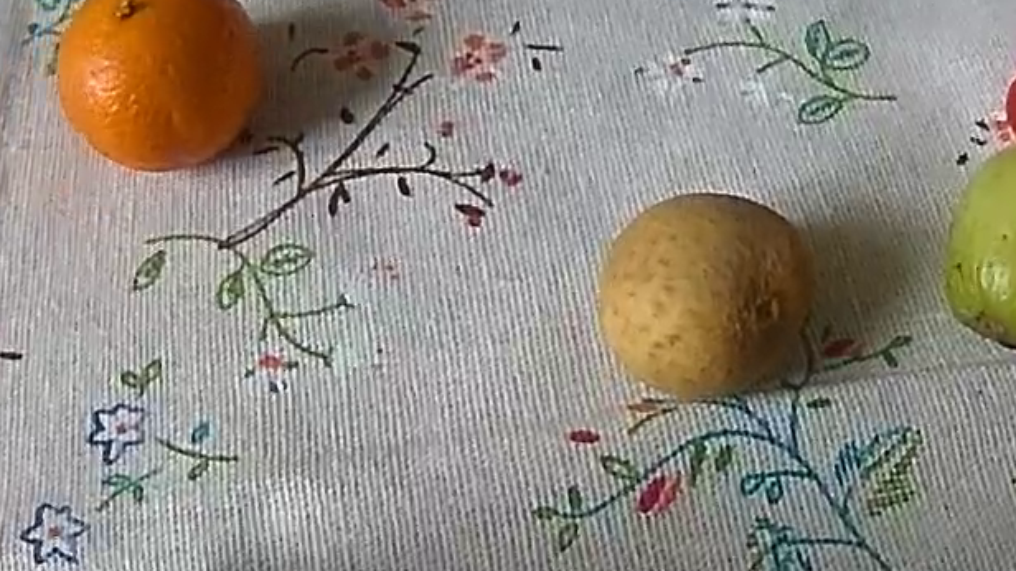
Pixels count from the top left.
### How far into the scene is the orange near (160, 47), counting from the camera? Use mm. Format: JSON
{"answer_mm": 176}

### is the kiwi near (711, 278) over 70 mm wide
Format: JSON
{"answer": false}

### What's the depth to the kiwi near (711, 278)? Use mm. Format: JSON
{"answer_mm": 154}

